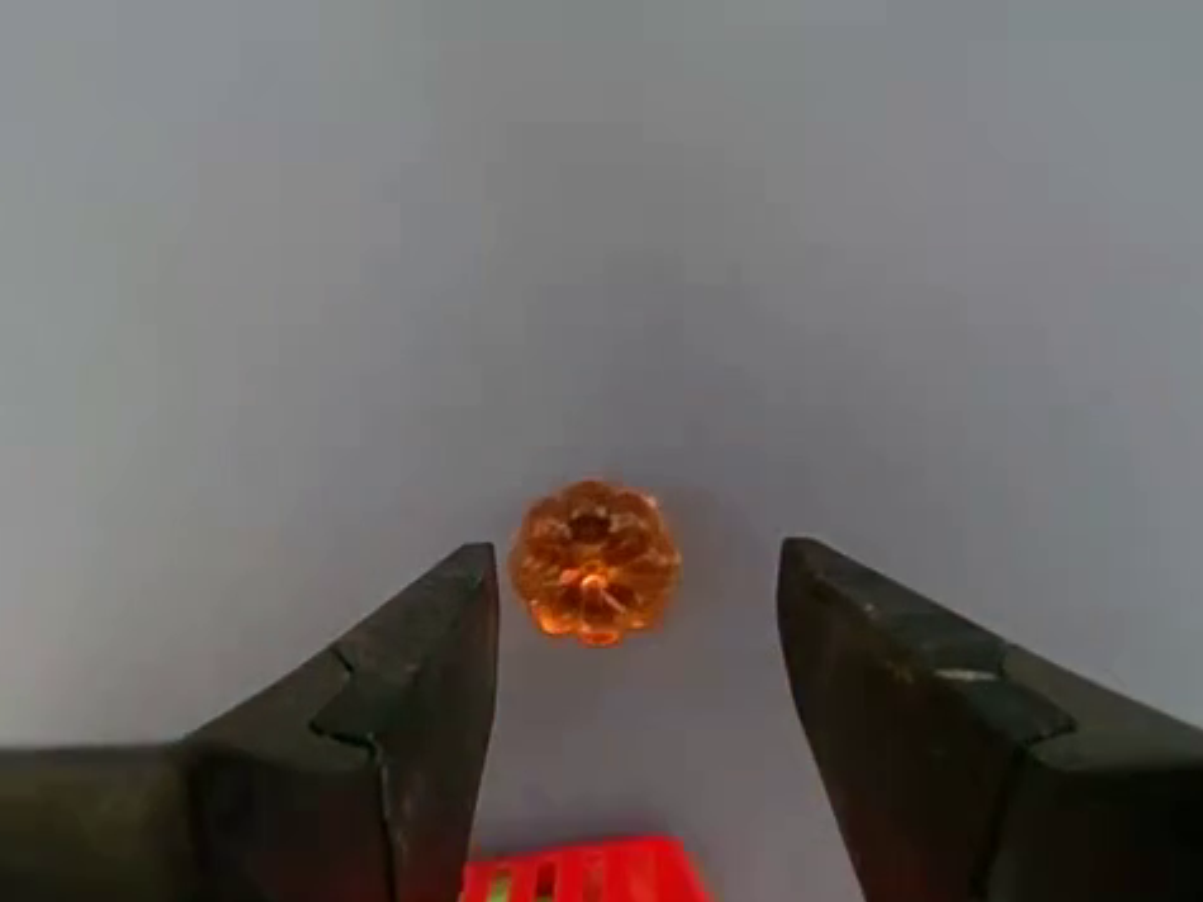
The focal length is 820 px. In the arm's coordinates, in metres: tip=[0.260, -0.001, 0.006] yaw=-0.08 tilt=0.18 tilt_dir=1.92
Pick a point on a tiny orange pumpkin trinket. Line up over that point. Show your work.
Tiny orange pumpkin trinket: pixel (593, 553)
Going straight down, the gripper lands at: (638, 582)
Offset right in the picture ~ -0.006 m
Offset up in the picture ~ 0.004 m
Picture right, in the arm's axes = (cos(yaw), sin(yaw)) = (cos(-0.08), sin(-0.08)) = (0.997, -0.080)
Picture up, in the arm's axes = (-sin(yaw), cos(yaw)) = (0.080, 0.997)
Move = offset right * picture right + offset up * picture up = -0.006 * (0.997, -0.080) + 0.004 * (0.080, 0.997) = (-0.006, 0.004) m
New position = tip + move = (0.260, -0.001) + (-0.006, 0.004) = (0.254, 0.003) m
Length of the move = sqrt((-0.006)**2 + 0.004**2) = 0.007 m
Lined up before the move (within 0.02 m)? 0.007 < 0.02, so yes
